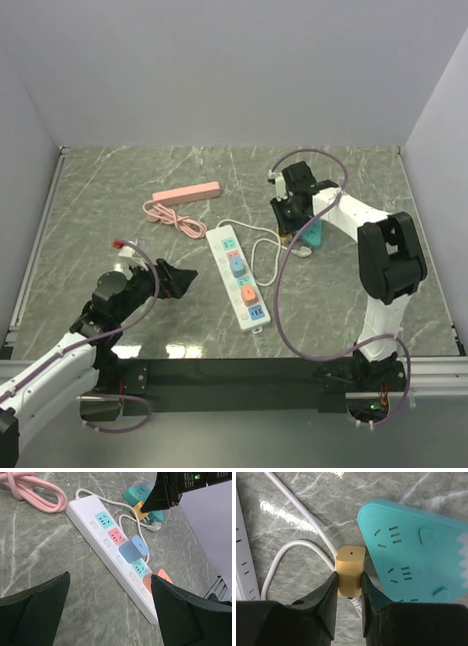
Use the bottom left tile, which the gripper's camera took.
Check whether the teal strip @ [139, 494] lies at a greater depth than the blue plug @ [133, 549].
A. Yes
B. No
A.
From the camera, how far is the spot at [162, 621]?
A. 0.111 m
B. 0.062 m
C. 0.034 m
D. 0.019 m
A.
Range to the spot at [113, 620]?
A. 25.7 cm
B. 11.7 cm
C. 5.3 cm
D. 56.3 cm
A.
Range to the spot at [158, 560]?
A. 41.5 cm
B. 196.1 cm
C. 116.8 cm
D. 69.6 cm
A.
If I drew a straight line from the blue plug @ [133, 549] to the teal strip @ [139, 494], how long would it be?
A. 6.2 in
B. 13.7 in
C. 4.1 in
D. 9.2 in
D.
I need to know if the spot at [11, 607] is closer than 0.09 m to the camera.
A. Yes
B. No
A.
